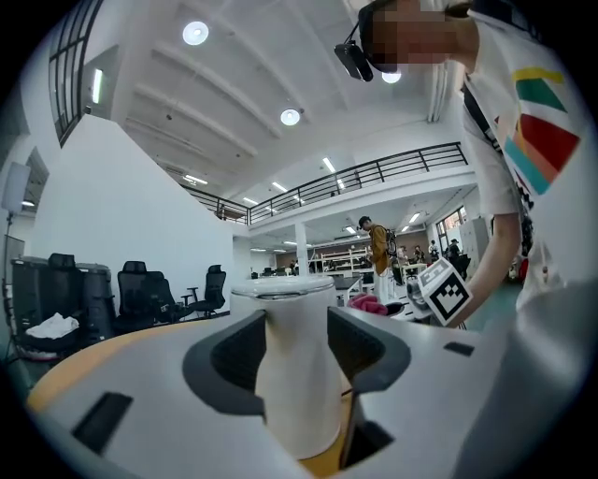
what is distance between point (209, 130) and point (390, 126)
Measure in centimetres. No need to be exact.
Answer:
Approximately 660 cm.
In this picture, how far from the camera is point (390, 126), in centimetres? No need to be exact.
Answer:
Looks like 350 cm.
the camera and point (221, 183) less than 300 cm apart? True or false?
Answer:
false
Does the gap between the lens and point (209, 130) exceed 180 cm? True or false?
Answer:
true
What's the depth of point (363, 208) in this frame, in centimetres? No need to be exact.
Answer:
About 361 cm from the camera.
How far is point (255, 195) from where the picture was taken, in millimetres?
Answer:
Looks like 8219 mm.
